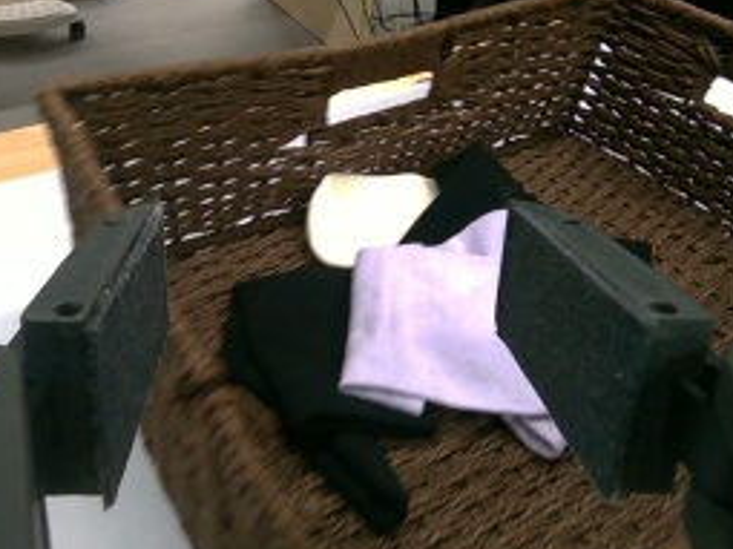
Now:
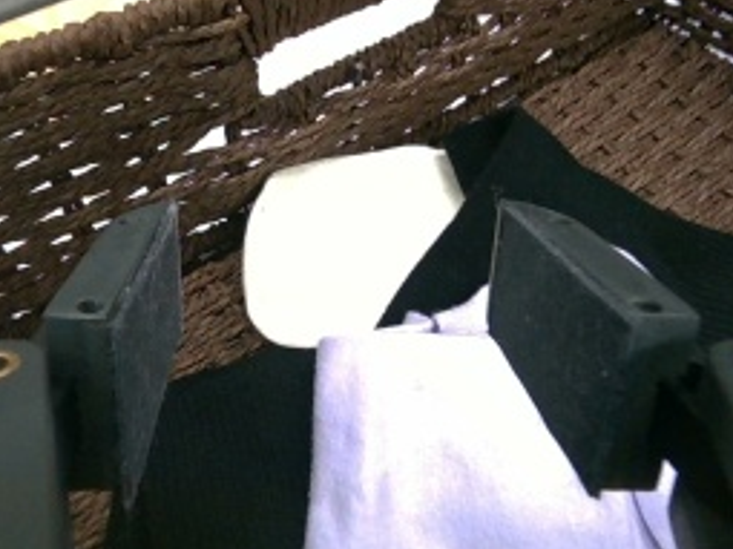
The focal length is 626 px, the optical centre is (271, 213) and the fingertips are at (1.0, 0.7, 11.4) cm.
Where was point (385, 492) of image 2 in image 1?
[395, 321]
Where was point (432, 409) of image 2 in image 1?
[424, 283]
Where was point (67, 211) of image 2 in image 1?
[215, 166]
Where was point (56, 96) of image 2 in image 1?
[230, 91]
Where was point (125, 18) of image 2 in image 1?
[272, 56]
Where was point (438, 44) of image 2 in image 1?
[429, 112]
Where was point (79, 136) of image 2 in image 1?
[233, 119]
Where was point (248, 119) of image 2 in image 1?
[319, 133]
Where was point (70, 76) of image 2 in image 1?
[241, 82]
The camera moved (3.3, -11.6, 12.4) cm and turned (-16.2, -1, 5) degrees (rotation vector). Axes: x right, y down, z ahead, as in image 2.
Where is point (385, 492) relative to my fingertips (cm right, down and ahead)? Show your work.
Match in image 1: (395, 321)
Lens distortion: small
Without the rotation = (395, 321) rotated by (16.2, 1, -5) degrees = (407, 131)
Disparity in y = 131 - 492 = -361 px
Pixels from centre = 131 - 213 = -82 px
Depth = (focal length * move down - pixels from centre * move ahead) / disparity = (626 * (-11.6) - (-82) * 12.4) / (-361) = (-7261.6 - (-1016.8)) / (-361) = -6244.8 / (-361) = 17.3 cm
Right of the camera = (x - centre x) * depth / focal length = (385 - 271) * 17.3 / 626 = 3.2 cm
Down from the camera = (y - centre y) * depth / focal length = (492 - 213) * 17.3 / 626 = 7.7 cm
Offset = (right, down, depth) - fingertips = (3.2, 7.7, 17.3) - (1.0, 0.7, 11.4) = (2.2, 7.0, 5.9) cm
If I closed now, would that point be between the fingertips? no
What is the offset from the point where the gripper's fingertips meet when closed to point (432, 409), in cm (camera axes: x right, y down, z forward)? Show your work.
Match in image 1: (424, 283)
Lens distortion: small
Without the rotation = (424, 283) rotated by (16.2, 1, -5) degrees = (435, 90)
Disparity in y = 90 - 409 = -319 px
Pixels from centre = 90 - 213 = -123 px
Depth = (focal length * move down - pixels from centre * move ahead) / disparity = (626 * (-11.6) - (-123) * 12.4) / (-319) = (-7261.6 - (-1525.2)) / (-319) = -5736.4 / (-319) = 18.0 cm
Right of the camera = (x - centre x) * depth / focal length = (432 - 271) * 18.0 / 626 = 4.6 cm
Down from the camera = (y - centre y) * depth / focal length = (409 - 213) * 18.0 / 626 = 5.6 cm
Offset = (right, down, depth) - fingertips = (4.6, 5.6, 18.0) - (1.0, 0.7, 11.4) = (3.6, 4.9, 6.6) cm
If I closed now, would that point be between the fingertips? no
